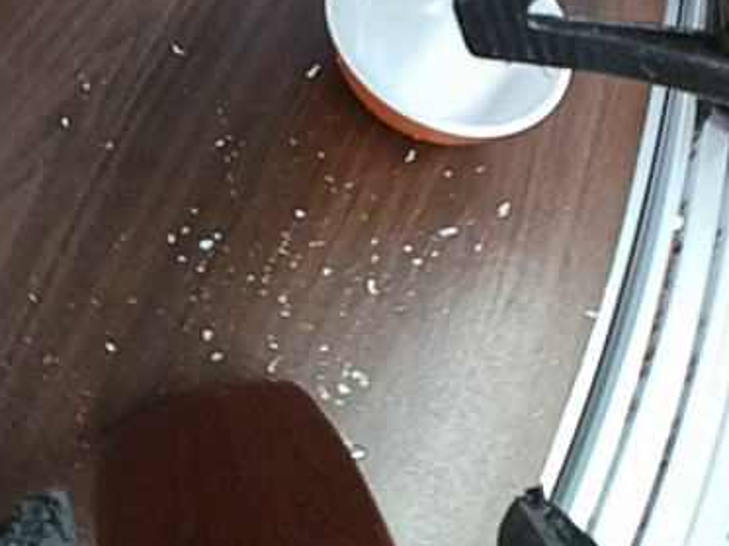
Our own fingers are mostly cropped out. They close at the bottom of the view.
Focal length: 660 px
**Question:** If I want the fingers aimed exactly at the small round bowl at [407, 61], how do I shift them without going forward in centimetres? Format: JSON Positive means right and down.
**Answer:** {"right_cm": 5.8, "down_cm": -1.4}

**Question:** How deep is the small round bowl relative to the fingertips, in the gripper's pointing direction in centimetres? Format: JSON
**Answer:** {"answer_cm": 25.7}

